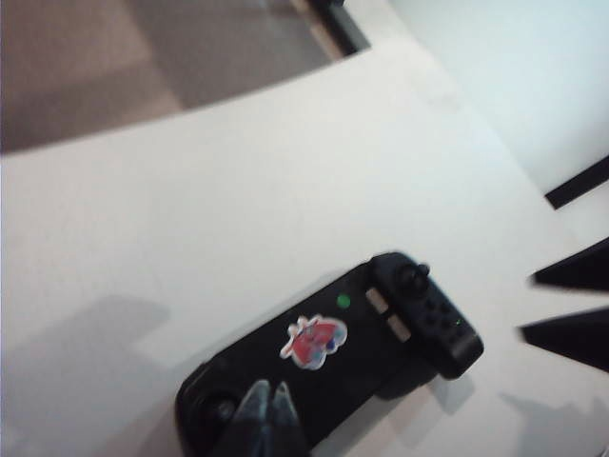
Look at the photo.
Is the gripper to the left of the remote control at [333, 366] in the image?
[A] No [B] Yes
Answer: [B]
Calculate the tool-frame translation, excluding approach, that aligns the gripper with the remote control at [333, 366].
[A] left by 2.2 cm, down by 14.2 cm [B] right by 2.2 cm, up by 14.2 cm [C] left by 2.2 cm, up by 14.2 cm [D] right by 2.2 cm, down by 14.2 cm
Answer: [D]
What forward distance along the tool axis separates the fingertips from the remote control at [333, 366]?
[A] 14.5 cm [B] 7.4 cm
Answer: [A]
